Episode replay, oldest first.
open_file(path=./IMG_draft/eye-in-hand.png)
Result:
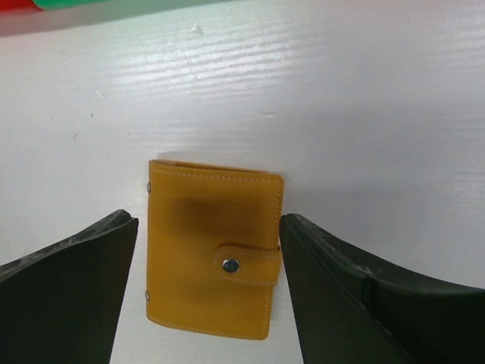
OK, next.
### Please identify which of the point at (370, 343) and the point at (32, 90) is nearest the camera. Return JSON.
{"estimate": "point at (370, 343)"}

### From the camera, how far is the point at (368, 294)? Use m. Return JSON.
{"estimate_m": 0.070}

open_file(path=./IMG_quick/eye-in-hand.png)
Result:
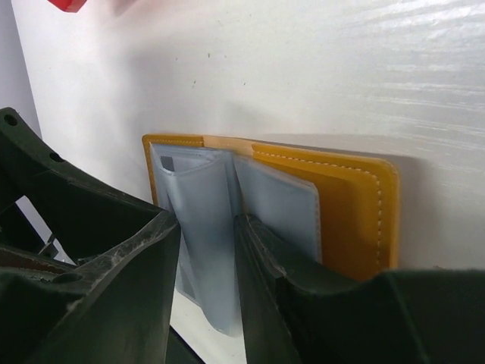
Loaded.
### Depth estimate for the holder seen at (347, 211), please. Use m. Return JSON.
{"estimate_m": 0.109}

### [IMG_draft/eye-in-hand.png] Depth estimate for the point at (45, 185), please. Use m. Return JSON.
{"estimate_m": 0.209}

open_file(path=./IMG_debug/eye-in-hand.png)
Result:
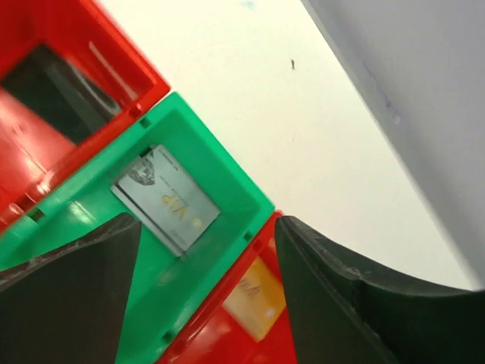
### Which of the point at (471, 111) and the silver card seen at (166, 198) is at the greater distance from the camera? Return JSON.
{"estimate": "point at (471, 111)"}

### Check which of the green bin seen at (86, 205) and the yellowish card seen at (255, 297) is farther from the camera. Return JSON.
{"estimate": "yellowish card"}

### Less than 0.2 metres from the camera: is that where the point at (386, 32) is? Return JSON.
{"estimate": false}

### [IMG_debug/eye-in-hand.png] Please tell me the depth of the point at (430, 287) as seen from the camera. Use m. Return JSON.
{"estimate_m": 0.068}

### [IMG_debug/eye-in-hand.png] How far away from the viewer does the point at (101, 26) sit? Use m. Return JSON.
{"estimate_m": 0.233}

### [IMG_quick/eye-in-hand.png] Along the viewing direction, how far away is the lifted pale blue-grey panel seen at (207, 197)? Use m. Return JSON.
{"estimate_m": 0.143}

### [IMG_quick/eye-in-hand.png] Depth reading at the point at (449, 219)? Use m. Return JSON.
{"estimate_m": 0.092}

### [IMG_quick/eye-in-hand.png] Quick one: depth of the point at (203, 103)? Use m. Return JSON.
{"estimate_m": 0.159}

